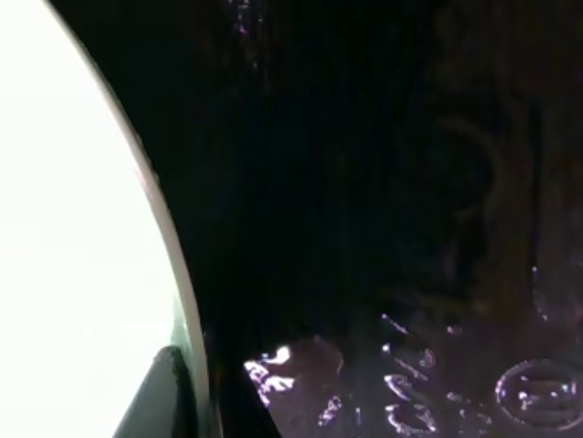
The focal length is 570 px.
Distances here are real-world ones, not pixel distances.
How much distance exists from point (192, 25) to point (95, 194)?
3.1cm

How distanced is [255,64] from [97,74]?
24 millimetres

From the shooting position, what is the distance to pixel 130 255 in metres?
0.093

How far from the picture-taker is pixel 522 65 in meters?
0.084

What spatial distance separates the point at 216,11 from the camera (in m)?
0.081

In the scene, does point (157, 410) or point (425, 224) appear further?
point (425, 224)

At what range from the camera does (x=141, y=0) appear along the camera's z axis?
80 mm

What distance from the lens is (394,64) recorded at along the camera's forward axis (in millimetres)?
84

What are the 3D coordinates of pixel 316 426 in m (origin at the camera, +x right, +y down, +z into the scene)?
(0.004, 0.038, 0.111)

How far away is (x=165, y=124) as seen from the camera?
88 mm

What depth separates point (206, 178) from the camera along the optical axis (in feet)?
0.303

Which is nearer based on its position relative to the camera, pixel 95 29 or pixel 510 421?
pixel 95 29

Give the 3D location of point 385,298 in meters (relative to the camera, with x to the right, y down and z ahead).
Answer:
(0.015, 0.013, 0.100)

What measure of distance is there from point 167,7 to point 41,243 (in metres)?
0.045

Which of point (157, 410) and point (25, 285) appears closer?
point (157, 410)

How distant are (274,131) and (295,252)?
0.069 ft

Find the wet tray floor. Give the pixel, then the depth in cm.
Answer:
(476, 224), 9.4 cm

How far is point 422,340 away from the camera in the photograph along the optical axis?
0.337 ft
